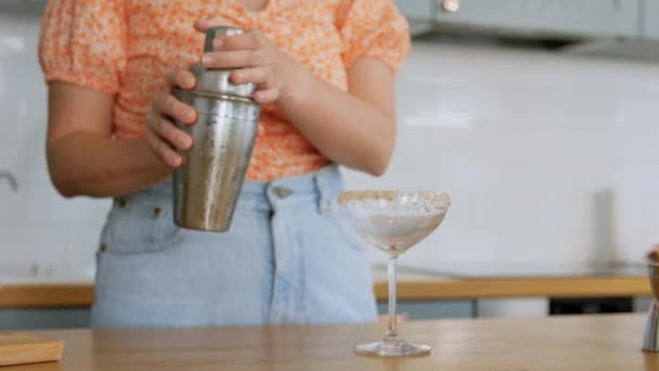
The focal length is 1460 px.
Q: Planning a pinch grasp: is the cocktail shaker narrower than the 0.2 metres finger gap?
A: Yes
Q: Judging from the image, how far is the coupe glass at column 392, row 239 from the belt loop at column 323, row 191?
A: ~0.38 metres
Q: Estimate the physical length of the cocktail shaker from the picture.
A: ~0.21 metres
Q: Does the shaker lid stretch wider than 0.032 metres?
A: Yes
